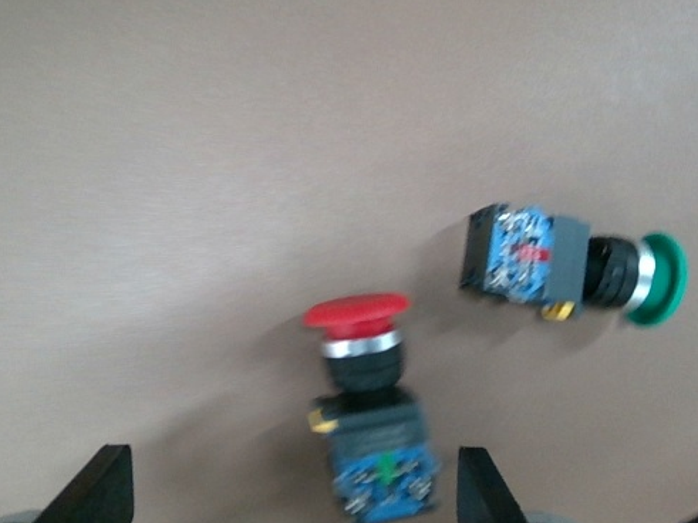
How far into the scene is the green button near (x=576, y=265), counting from the camera? Roughly 22.1 centimeters
Hey, which is nearer the camera, pixel (x=121, y=488) or the red button near (x=368, y=407)? Pixel (x=121, y=488)
what's the real distance pixel (x=367, y=356) to pixel (x=188, y=333) Roughly 7.3 centimeters
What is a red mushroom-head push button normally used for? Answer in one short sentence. It is normally used to stop a machine, often in an emergency.
Please give distance of the green button near (x=576, y=265) from the red button near (x=368, y=407). Roughly 9.9 centimeters
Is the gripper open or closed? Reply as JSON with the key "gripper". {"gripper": "open"}
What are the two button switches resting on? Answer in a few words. A plain, light greyish-beige surface
